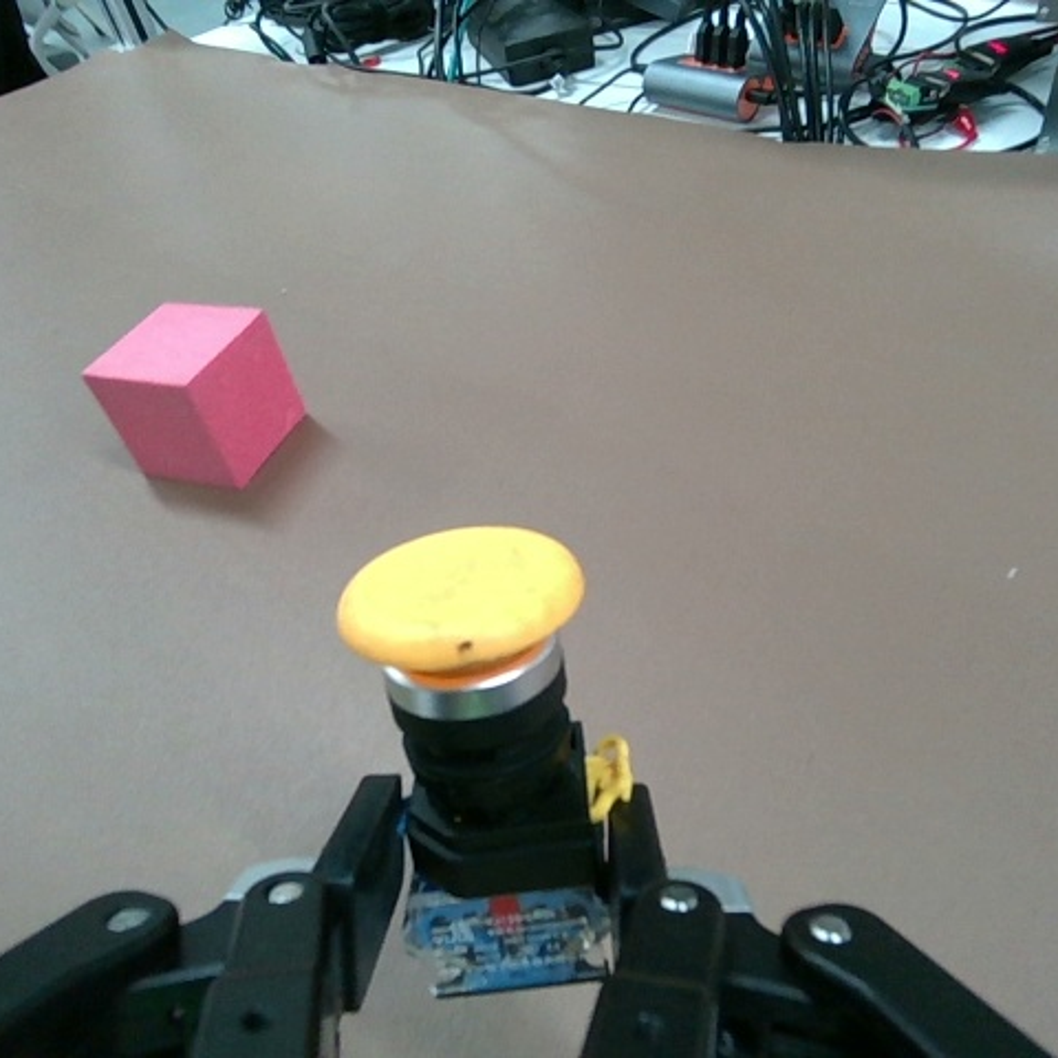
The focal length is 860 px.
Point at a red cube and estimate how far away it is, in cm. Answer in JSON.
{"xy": [195, 395], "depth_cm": 35.1}
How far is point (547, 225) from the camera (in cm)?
53.4
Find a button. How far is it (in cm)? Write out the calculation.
Pixel: (461, 600)
Edge pixels: (338, 613), (584, 588)
Apparent span = √((584 − 338)² + (613 − 588)²) = 247 px
Physical span ≈ 3.7 cm
Depth = focal length × physical span ÷ apparent span = 860 × 3.7 ÷ 247 = 12.9 cm
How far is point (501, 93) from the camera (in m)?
0.720
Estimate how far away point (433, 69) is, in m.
0.814
